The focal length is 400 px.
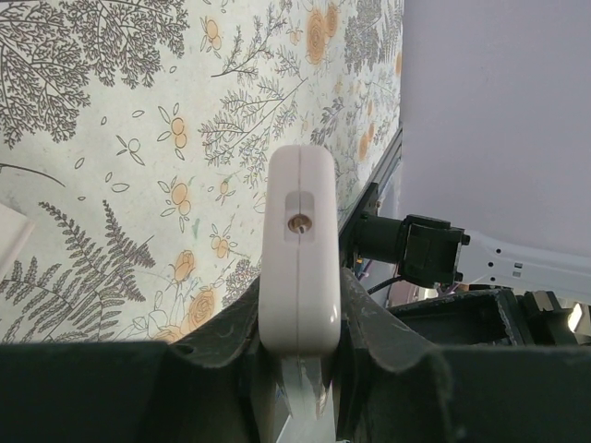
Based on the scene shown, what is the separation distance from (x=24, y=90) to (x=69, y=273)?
0.241 ft

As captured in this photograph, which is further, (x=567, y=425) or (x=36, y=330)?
(x=36, y=330)

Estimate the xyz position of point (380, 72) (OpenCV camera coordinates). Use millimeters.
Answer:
(124, -215, 568)

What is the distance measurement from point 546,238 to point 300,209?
858mm

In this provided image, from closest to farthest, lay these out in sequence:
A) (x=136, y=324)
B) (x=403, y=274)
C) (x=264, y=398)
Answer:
1. (x=264, y=398)
2. (x=136, y=324)
3. (x=403, y=274)

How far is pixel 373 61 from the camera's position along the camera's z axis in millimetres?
527

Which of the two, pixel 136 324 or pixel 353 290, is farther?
pixel 136 324

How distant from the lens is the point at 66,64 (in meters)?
0.15

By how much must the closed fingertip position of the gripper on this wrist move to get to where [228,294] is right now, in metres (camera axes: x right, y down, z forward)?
(-0.054, 0.033, 0.141)

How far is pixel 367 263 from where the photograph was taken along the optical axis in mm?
619

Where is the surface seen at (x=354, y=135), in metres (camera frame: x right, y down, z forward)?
(0.075, -0.109, 0.502)

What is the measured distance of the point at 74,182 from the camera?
16.6 cm

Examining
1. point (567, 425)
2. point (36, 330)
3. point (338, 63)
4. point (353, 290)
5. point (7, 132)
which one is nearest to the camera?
point (567, 425)

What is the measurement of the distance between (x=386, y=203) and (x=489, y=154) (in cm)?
21.7

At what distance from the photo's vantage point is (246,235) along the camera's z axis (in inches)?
11.77

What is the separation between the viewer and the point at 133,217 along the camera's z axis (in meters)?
0.20

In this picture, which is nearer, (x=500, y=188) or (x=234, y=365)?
(x=234, y=365)

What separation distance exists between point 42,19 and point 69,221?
0.07m

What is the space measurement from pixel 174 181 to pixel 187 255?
4.7 centimetres

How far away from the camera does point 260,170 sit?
0.30 m

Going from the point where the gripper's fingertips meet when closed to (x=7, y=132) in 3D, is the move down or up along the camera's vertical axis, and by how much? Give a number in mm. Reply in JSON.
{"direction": "up", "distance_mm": 51}

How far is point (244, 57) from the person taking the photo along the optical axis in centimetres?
26.0

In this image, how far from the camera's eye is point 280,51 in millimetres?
300

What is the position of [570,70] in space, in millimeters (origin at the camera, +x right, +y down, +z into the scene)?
(436, -240, 604)

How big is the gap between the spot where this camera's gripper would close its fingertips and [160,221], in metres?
0.10

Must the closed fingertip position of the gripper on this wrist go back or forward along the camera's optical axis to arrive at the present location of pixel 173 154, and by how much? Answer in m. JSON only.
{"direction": "forward", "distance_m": 0.067}
